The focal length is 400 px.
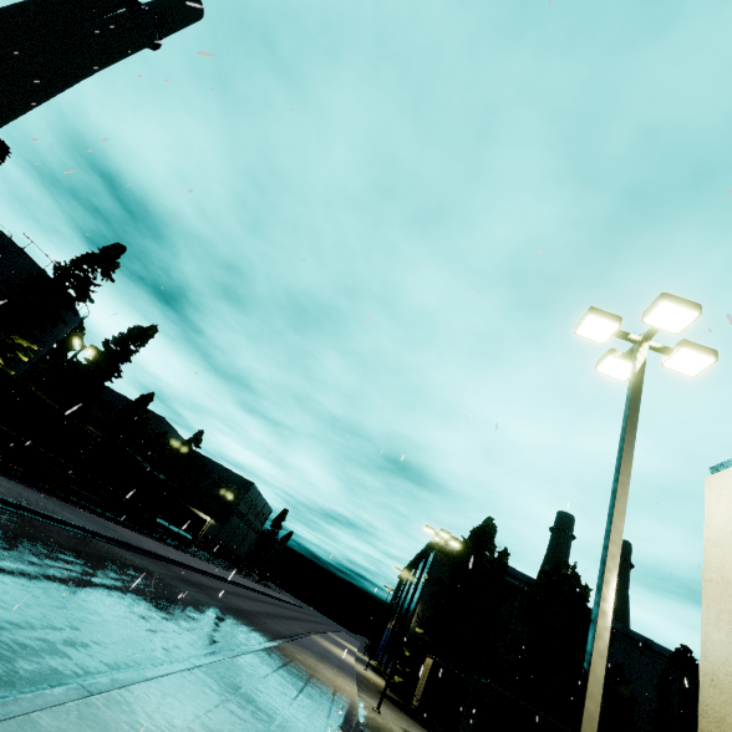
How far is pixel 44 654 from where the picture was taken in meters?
7.42

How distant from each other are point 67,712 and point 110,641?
16.4 feet

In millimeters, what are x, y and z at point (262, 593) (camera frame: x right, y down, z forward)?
(-16288, 35594, 63046)

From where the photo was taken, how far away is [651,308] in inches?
296

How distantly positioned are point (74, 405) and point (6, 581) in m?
35.3

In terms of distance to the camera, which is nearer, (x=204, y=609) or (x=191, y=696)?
(x=191, y=696)

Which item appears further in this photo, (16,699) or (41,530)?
(41,530)

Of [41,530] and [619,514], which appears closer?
[619,514]

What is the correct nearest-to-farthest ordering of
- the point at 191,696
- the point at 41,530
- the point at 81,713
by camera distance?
the point at 81,713
the point at 191,696
the point at 41,530

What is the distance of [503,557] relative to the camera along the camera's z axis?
33547 millimetres

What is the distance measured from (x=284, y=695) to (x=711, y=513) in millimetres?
13461

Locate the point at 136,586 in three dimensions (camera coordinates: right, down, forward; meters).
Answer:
(-9.74, 9.36, 17.03)

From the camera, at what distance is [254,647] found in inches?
692

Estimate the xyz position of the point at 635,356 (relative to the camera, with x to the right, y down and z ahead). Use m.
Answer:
(5.41, -0.19, 8.00)

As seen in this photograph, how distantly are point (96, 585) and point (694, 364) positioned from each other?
18364 millimetres

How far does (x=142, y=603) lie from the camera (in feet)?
49.5

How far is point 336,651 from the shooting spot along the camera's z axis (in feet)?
132

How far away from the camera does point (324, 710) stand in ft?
47.4

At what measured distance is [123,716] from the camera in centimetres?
639

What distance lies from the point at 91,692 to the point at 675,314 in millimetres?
11860

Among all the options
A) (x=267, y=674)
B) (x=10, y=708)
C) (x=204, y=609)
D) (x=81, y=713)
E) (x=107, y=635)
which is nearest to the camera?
(x=10, y=708)

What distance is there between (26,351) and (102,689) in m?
35.3

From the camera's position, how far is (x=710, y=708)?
217 inches
